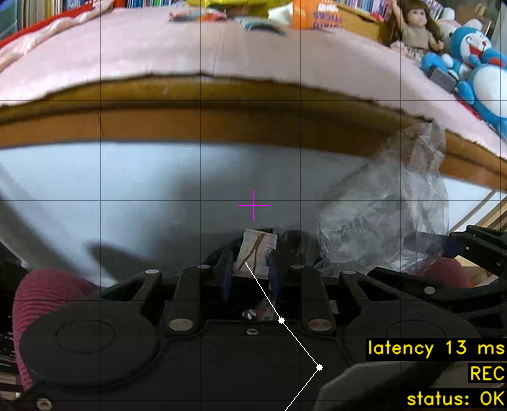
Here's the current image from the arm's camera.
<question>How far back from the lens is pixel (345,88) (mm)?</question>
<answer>148</answer>
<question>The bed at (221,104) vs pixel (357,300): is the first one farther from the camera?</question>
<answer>yep</answer>
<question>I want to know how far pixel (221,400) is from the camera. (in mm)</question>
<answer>33</answer>
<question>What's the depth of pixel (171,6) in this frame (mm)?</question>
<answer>410</answer>
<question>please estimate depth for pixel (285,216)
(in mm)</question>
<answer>331</answer>
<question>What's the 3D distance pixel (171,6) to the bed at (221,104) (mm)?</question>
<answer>510</answer>
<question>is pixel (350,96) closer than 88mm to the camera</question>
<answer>nope</answer>
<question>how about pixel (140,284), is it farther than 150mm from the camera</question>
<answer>nope</answer>
